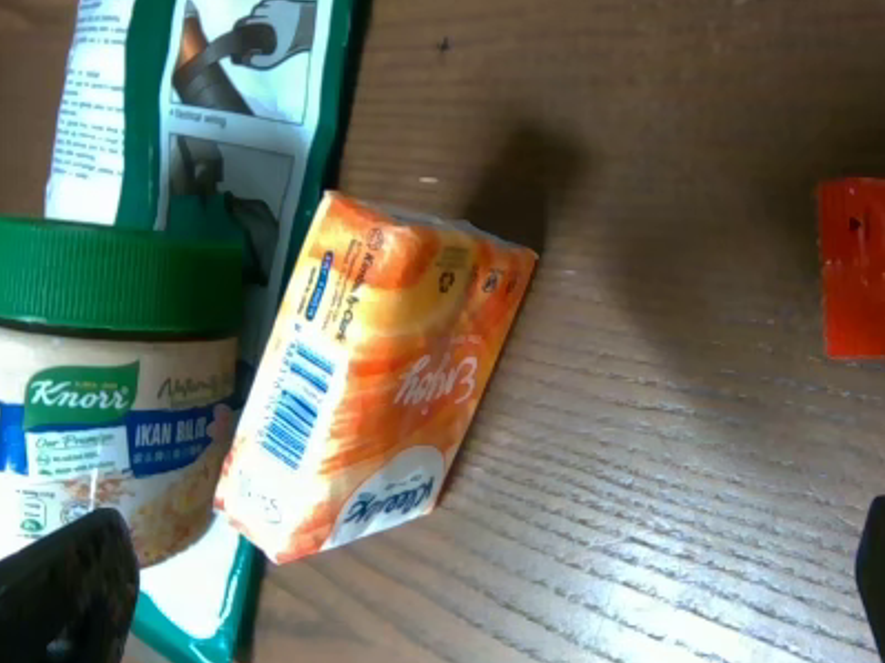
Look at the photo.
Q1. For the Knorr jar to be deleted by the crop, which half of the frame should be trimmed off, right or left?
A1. left

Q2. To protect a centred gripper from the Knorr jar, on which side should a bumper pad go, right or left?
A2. left

